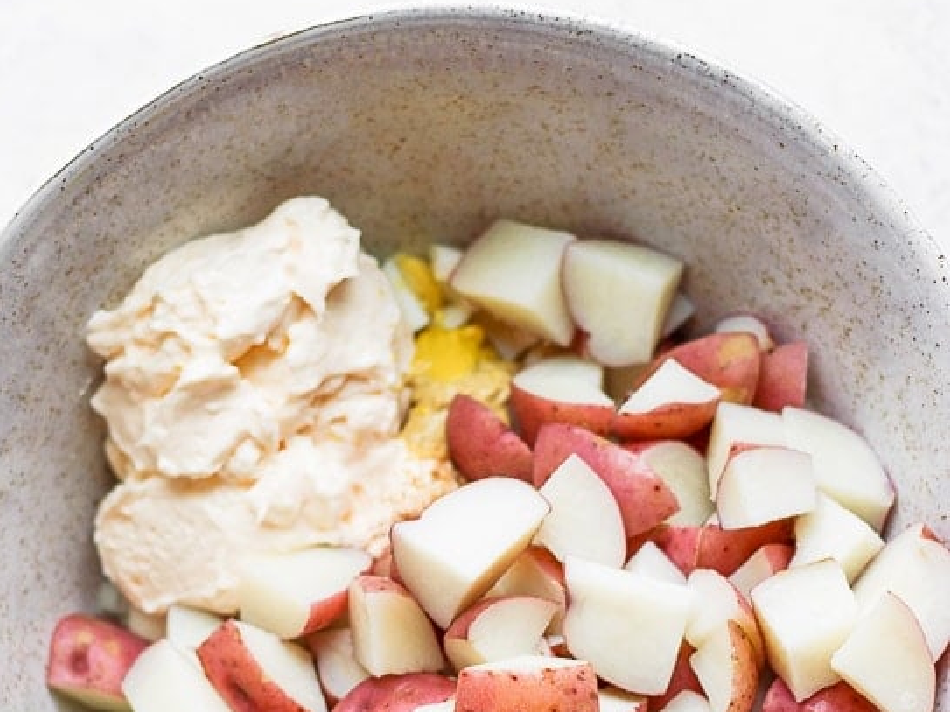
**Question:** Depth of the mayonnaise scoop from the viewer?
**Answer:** 53.8 cm.

